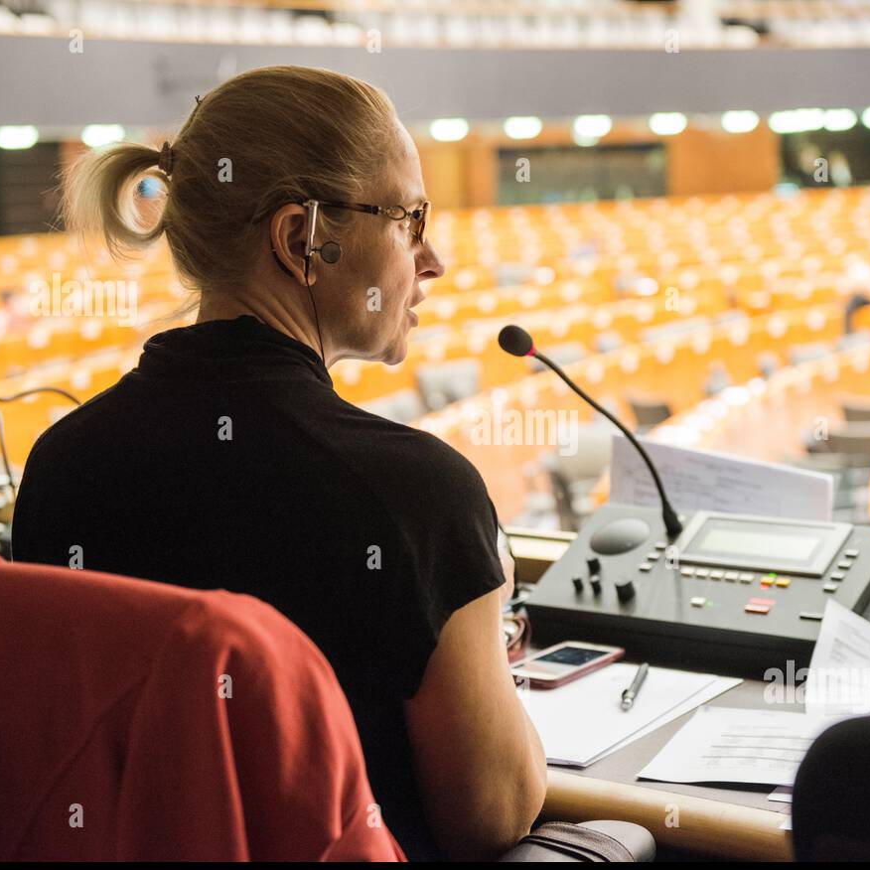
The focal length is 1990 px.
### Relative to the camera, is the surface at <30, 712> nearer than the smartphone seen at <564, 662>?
yep

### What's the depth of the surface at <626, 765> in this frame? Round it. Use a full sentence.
The surface at <626, 765> appears at a camera distance of 163 cm.

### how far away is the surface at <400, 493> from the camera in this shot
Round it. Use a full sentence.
Measured from the camera, the surface at <400, 493> is 141 cm away.

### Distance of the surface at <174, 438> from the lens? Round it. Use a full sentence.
From the lens, the surface at <174, 438> is about 146 cm away.

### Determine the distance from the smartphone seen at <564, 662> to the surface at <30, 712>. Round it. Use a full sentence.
In the real scene, the smartphone seen at <564, 662> and the surface at <30, 712> are separated by 72 cm, point to point.

